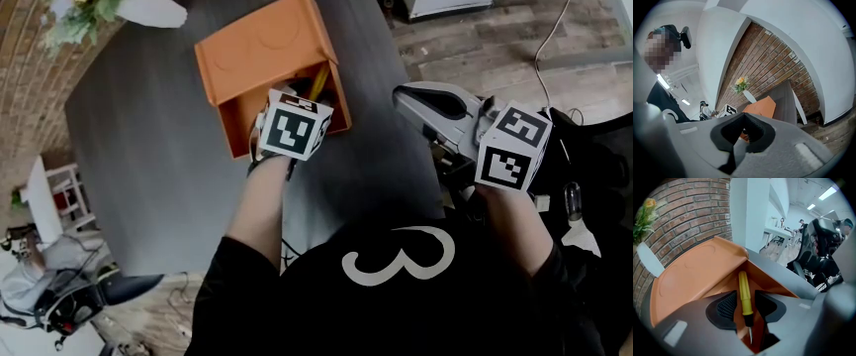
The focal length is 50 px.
The estimated depth of the surface at (703, 55) from the camera is 37.2in.
The real-world distance between the surface at (703, 55) and the surface at (745, 78) is approximately 50.0in.
Out of the surface at (769, 65) and the surface at (727, 71), closest to the camera is the surface at (769, 65).
Subtracting the depth of the surface at (749, 44) from that of the surface at (717, 97) gives 52.2in.
The surface at (745, 78) appears at a camera distance of 22.2in.
The surface at (744, 43) is at a depth of 19.6in.
